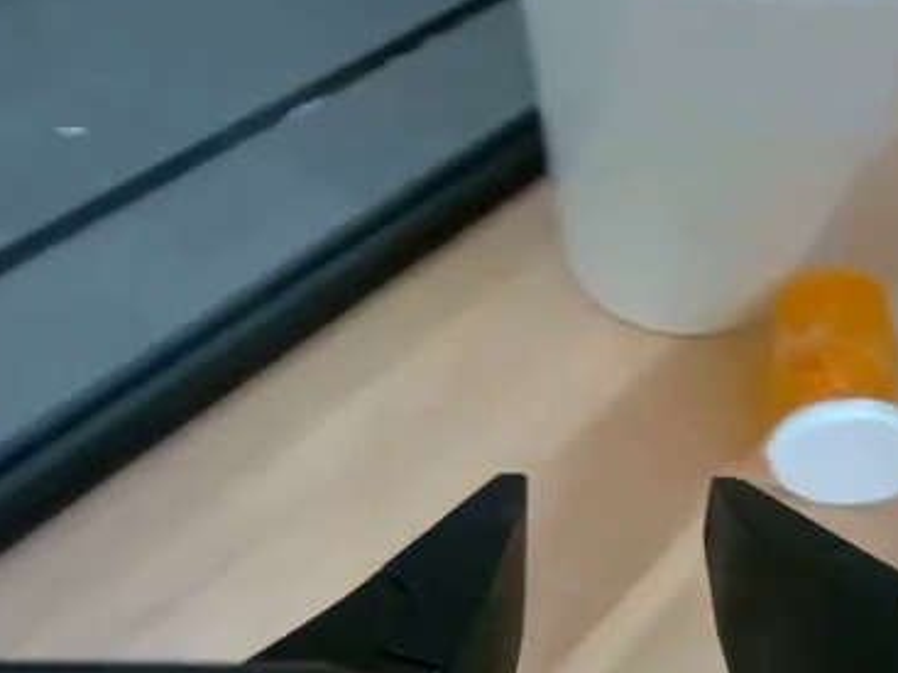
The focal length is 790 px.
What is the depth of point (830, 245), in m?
0.328
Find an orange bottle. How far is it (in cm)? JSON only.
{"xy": [847, 453], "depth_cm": 23.6}
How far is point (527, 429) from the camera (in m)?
0.270
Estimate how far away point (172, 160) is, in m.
1.785
